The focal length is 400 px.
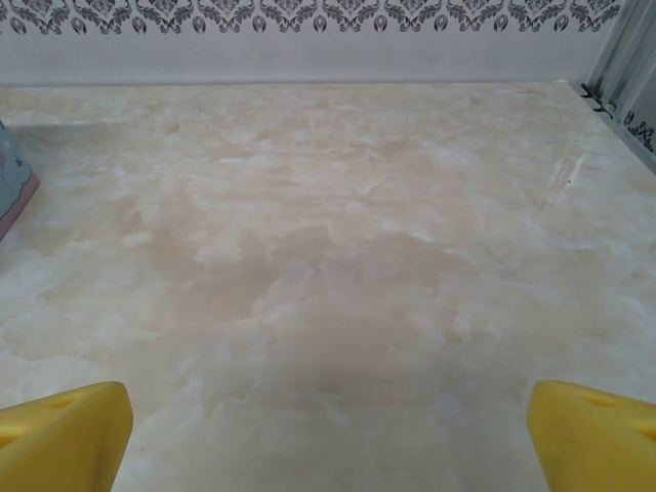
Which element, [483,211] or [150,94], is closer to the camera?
[483,211]

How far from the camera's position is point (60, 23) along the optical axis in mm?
393

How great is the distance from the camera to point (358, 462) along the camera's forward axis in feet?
0.527

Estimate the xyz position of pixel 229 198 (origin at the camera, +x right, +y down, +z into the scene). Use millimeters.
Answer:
(-68, -35, 275)

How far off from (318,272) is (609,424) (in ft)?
0.559

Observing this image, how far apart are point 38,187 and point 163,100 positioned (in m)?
0.140

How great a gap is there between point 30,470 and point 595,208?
31.1 centimetres

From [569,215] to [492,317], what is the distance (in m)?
0.108

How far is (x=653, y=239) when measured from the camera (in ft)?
0.811

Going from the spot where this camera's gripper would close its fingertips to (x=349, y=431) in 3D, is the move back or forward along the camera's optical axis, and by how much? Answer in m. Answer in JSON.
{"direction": "forward", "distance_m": 0.076}

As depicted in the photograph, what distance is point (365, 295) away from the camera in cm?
21.8

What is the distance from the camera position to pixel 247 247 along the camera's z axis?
24.3 cm

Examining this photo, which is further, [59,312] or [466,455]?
[59,312]

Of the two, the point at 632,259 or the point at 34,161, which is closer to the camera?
the point at 632,259

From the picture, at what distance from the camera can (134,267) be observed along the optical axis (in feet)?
0.763

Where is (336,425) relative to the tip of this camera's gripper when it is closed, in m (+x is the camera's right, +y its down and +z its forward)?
(0.003, 0.039, 0.078)

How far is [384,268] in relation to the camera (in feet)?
0.761

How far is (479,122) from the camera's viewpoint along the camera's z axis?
0.345m

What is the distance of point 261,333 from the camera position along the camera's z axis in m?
0.202

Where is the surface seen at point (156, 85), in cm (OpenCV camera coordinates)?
(-18.6, -17.9, 43.3)

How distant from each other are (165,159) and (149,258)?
0.105m

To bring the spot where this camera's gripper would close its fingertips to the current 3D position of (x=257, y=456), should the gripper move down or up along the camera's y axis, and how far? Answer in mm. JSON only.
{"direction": "down", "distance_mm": 48}

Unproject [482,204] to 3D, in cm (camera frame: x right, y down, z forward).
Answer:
(10.3, -3.1, 27.0)

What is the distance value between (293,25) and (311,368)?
35.1cm

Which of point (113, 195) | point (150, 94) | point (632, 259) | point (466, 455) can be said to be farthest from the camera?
point (150, 94)

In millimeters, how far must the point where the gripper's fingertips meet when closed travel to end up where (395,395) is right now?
96

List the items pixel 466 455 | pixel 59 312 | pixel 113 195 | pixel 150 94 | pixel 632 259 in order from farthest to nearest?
pixel 150 94 > pixel 113 195 > pixel 632 259 > pixel 59 312 > pixel 466 455
